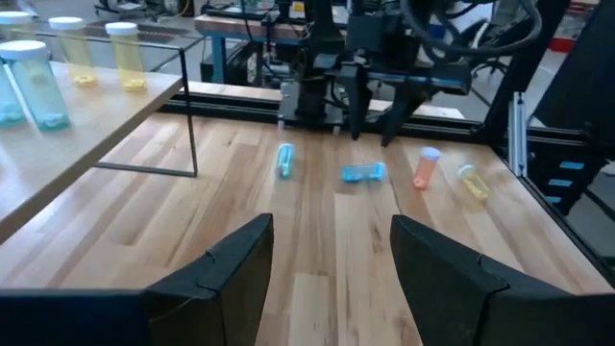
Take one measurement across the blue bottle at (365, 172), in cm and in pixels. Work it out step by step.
Real size ≈ 6.8 cm
Endpoints: (341, 174), (385, 171)
Size in pixels = √((385 - 341)² + (174 - 171)²) = 44 px
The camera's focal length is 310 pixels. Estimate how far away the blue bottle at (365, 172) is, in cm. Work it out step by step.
Depth = focal length × real size / size in pixels = 310 × 6.8 / 44 = 47.9 cm
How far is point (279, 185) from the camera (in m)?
0.45
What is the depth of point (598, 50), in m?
2.18
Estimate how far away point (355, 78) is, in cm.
37.3
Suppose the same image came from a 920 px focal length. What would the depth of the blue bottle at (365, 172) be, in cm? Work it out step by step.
Depth = focal length × real size / size in pixels = 920 × 6.8 / 44 = 142.2 cm
